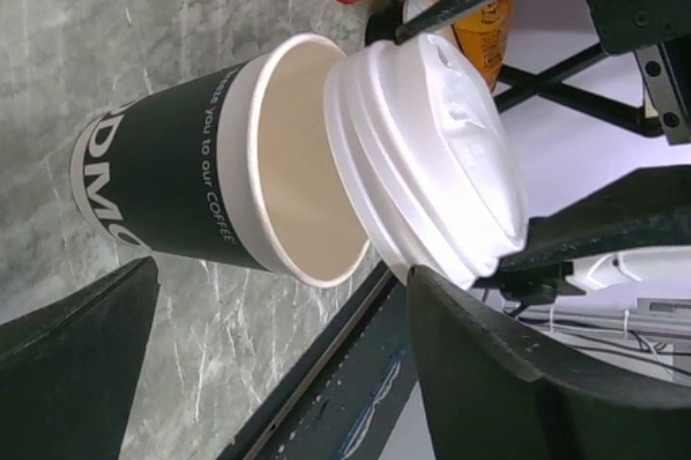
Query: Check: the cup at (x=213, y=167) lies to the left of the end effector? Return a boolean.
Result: True
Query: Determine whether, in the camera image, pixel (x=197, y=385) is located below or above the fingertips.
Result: Below.
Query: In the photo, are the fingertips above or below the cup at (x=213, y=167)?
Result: Below.
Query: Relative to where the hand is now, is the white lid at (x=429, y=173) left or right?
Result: Right.
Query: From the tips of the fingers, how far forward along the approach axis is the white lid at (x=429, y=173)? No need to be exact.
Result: Approximately 15 millimetres.
